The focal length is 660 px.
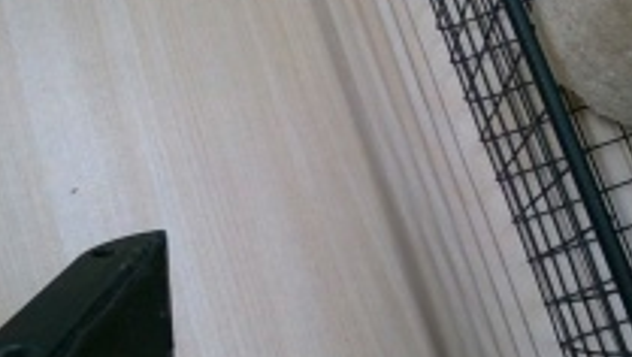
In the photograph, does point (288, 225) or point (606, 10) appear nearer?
point (606, 10)

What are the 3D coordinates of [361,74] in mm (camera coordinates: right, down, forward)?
(15, -33, 214)

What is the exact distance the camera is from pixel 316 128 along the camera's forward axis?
0.212m

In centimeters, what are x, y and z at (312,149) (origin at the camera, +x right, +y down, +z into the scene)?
(-0.1, -0.9, 21.0)

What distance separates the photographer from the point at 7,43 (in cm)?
22.9

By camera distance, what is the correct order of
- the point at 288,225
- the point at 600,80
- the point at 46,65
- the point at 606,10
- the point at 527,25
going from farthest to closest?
the point at 46,65
the point at 288,225
the point at 600,80
the point at 606,10
the point at 527,25

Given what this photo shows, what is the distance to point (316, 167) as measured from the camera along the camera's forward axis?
0.209 m

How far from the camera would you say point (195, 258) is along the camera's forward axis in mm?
206

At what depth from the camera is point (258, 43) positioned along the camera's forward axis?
220mm

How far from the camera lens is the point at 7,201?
8.51 inches

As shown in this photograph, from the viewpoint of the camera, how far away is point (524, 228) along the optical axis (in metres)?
0.198

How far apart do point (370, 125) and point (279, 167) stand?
32mm

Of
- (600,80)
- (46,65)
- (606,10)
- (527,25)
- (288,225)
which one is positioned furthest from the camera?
(46,65)

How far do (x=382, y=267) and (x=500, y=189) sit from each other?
0.044m

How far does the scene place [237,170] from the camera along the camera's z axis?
21.1 cm

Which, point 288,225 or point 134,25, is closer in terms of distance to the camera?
point 288,225

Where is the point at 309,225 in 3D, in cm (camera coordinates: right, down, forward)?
(-0.2, 1.5, 20.5)

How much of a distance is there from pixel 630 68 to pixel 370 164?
79 millimetres

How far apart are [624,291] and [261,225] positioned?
12.0 centimetres

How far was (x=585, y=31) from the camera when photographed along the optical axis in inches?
6.79

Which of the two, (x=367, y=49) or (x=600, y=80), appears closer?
(x=600, y=80)

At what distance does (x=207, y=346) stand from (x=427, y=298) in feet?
0.226

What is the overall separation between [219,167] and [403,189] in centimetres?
5.9
